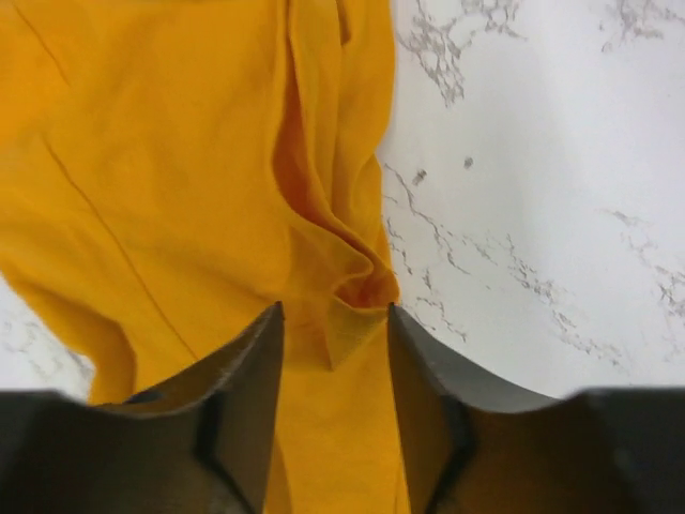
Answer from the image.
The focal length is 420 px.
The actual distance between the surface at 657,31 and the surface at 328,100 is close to 18.2 centimetres.
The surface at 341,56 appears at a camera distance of 20.7 centimetres.
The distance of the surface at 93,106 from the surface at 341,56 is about 12.3 centimetres.
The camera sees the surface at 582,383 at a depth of 20.7 centimetres.
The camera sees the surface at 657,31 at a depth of 22.1 centimetres.
